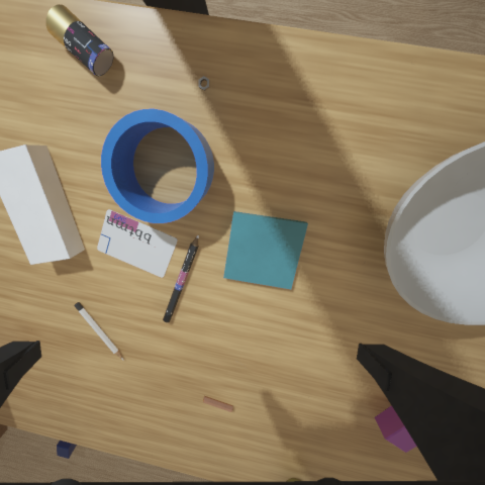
> How much do I need to move up or down, in my own frame, to center the gripper on the nut at column 204, row 79? Answer in a sentence.
Moving 15.0 cm up aligns it.
> How much left-right adjustment before the fingers are lined up with the roll of tape at column 124, row 171? Tell me briefly.
Probably 7.6 cm left.
> For alignment with the block at column 35, row 202, is a rightward move of the end effector required?
No
